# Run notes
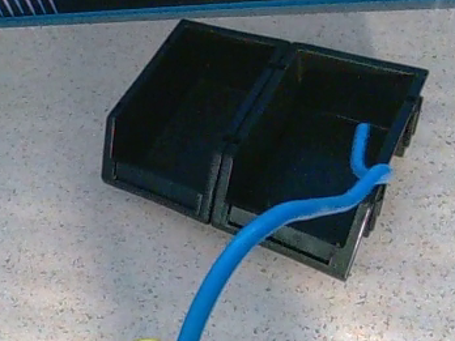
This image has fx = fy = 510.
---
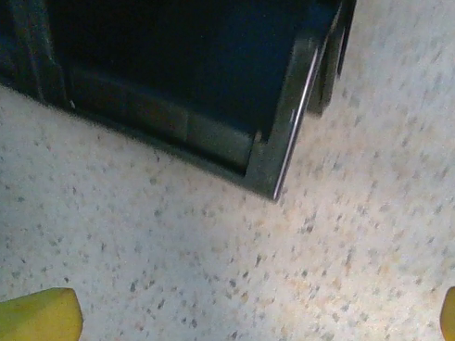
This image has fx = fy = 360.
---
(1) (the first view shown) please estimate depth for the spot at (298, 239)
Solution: About 42 cm.
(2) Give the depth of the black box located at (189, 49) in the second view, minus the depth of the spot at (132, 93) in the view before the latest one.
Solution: -27 cm.
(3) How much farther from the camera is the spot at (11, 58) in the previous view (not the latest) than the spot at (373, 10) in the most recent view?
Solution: 46 cm.
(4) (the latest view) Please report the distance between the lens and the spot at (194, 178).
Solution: About 19 cm.
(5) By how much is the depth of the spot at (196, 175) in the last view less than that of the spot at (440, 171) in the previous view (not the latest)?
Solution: 29 cm.
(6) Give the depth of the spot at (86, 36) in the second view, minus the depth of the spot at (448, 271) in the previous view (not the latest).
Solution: -26 cm.
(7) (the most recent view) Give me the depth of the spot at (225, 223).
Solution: About 18 cm.
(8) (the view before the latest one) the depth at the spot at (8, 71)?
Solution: About 65 cm.
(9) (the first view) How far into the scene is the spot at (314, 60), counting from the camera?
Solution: About 48 cm.
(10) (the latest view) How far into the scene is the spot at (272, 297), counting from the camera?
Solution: About 16 cm.
